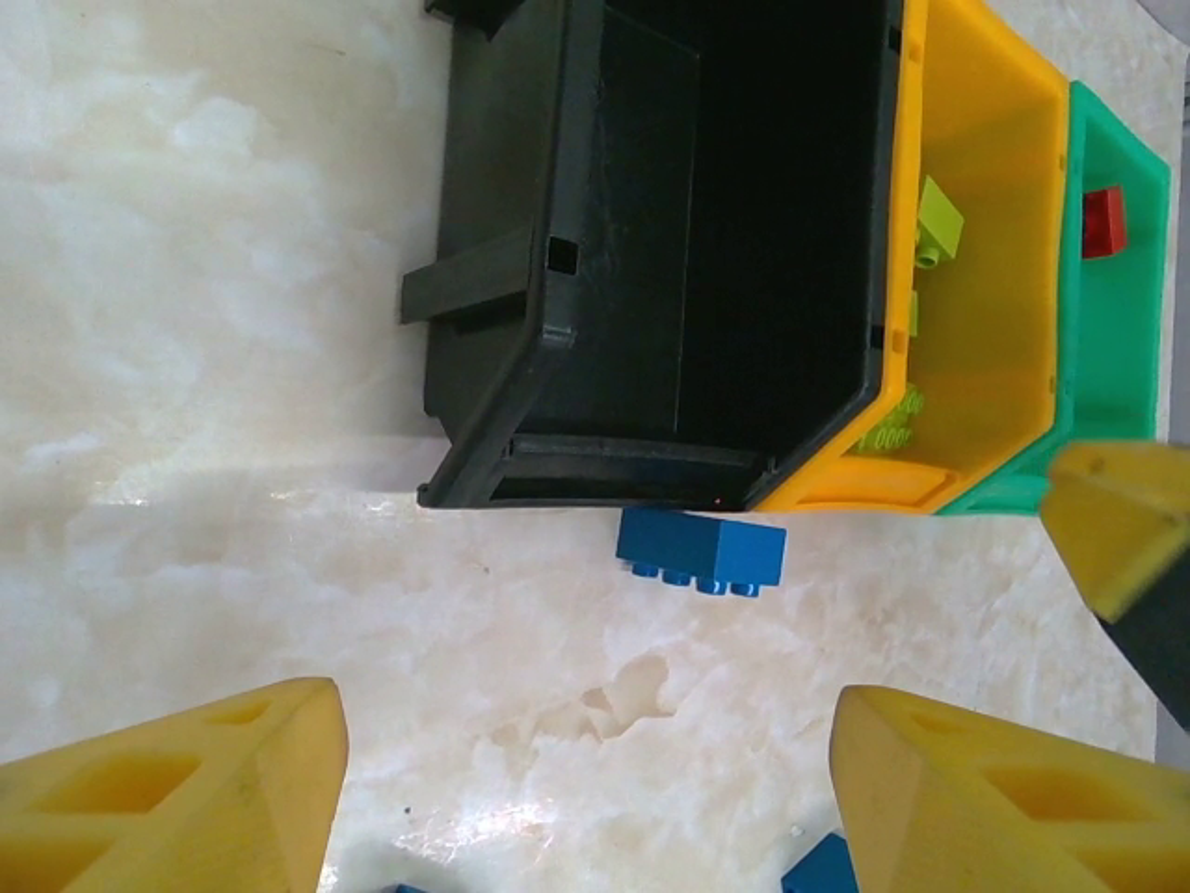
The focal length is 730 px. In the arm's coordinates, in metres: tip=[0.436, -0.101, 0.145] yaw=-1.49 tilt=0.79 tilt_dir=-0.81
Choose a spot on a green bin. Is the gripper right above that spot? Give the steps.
Green bin: pixel (1116, 356)
Going straight down, the gripper lands at: (291, 583)
Gap right in the image ≈ 0.379 m
Gap up in the image ≈ 0.089 m
Image right, in the arm's axes = (cos(yaw), sin(yaw)) = (cos(-1.49), sin(-1.49)) = (0.081, -0.997)
Image up, in the arm's axes = (-sin(yaw), cos(yaw)) = (0.997, 0.081)
Move = gap right · image right + gap up · image up = 0.379 · (0.081, -0.997) + 0.089 · (0.997, 0.081) = (0.119, -0.371) m
Goal = tip + move = (0.436, -0.101) + (0.119, -0.371) = (0.555, -0.472) m
Length of the move = √(0.119² + (-0.371)²) = 0.390 m
Lined up (within 0.02 m)? 0.390 ≥ 0.02, so no
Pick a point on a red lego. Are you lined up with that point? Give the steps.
Red lego: pixel (1101, 222)
Going straight down, the gripper lands at: (291, 583)
Gap right in the image ≈ 0.355 m
Gap up in the image ≈ 0.152 m
Image right, in the arm's axes = (cos(yaw), sin(yaw)) = (cos(-1.49), sin(-1.49)) = (0.081, -0.997)
Image up, in the arm's axes = (-sin(yaw), cos(yaw)) = (0.997, 0.081)
Move = gap right · image right + gap up · image up = 0.355 · (0.081, -0.997) + 0.152 · (0.997, 0.081) = (0.180, -0.342) m
Goal = tip + move = (0.436, -0.101) + (0.180, -0.342) = (0.616, -0.443) m
Length of the move = √(0.180² + (-0.342)²) = 0.386 m
Lined up (within 0.02 m)? 0.386 ≥ 0.02, so no
